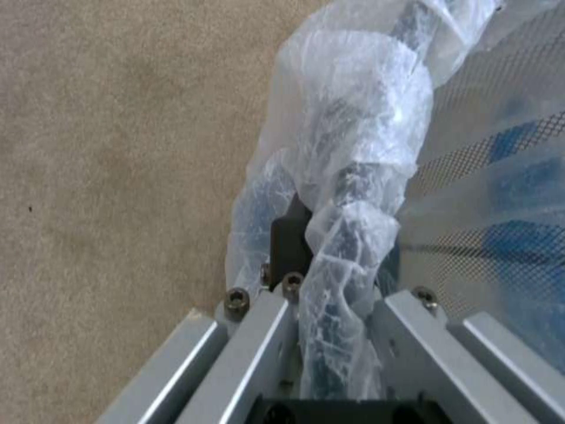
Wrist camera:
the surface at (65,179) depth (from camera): 34.3 centimetres.
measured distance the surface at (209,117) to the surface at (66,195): 19.1 centimetres.
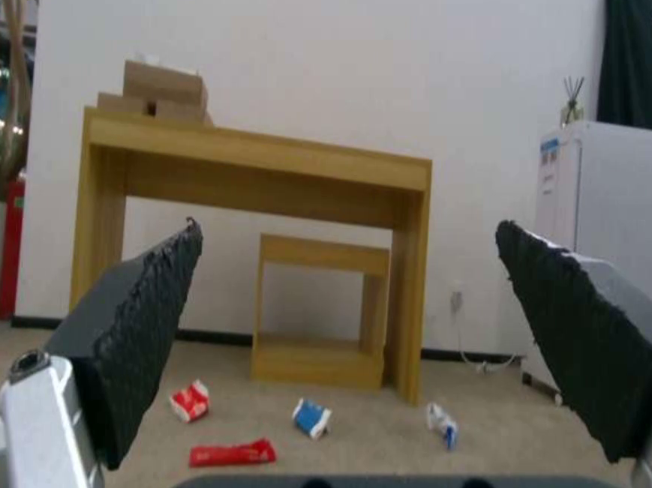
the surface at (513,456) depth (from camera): 122.8 centimetres.
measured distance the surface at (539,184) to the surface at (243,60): 171.1 centimetres.
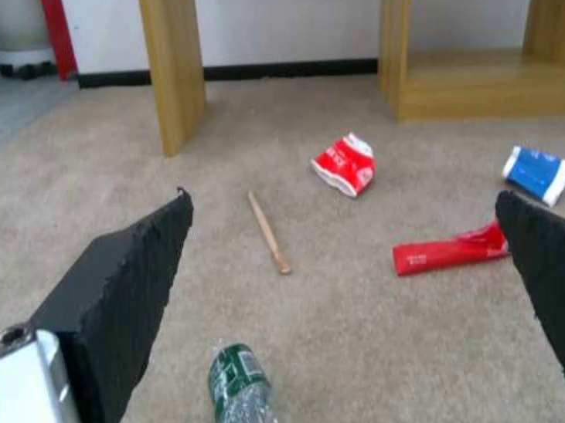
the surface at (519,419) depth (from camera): 41.8 centimetres.
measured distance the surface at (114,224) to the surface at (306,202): 40.6 centimetres.
